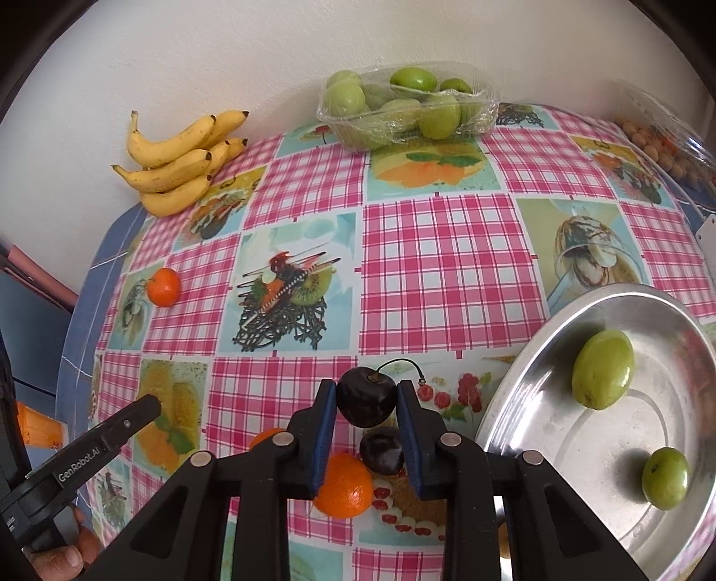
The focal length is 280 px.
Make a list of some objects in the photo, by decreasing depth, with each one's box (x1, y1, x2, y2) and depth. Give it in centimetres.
1. yellow banana bunch: [111, 110, 248, 217], 26.3 cm
2. clear plastic nut container: [317, 62, 500, 152], 22.4 cm
3. orange citrus fruit: [146, 267, 181, 307], 21.6 cm
4. green oval fruit: [334, 114, 394, 151], 21.5 cm
5. green oval fruit: [363, 84, 394, 110], 21.4 cm
6. green oval fruit: [324, 81, 366, 118], 20.3 cm
7. green oval fruit: [418, 94, 461, 140], 20.1 cm
8. green oval fruit: [376, 99, 421, 133], 19.9 cm
9. orange citrus fruit: [314, 453, 373, 519], 11.2 cm

